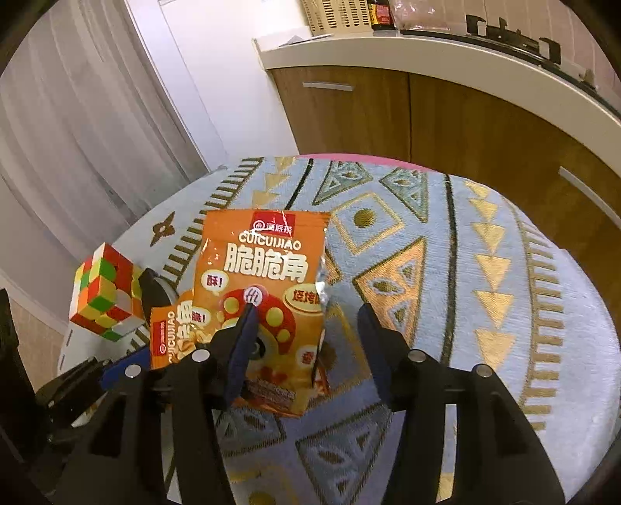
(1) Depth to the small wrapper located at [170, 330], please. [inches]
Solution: Maybe 5.0 in.
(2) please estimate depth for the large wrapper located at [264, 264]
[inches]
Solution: I'd say 4.9 in.
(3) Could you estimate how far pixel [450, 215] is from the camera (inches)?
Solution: The camera is 6.1 in from pixel [450, 215].
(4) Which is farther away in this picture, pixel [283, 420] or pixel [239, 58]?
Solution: The more distant is pixel [239, 58].
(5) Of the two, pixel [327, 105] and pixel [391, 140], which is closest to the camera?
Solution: Pixel [391, 140] is closest.
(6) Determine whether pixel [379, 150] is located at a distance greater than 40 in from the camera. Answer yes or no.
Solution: No.
